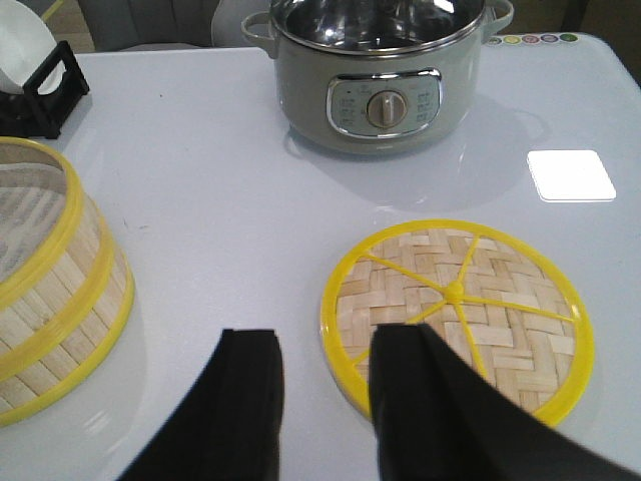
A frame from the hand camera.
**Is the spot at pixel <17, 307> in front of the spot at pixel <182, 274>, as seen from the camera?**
Yes.

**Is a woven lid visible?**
Yes.

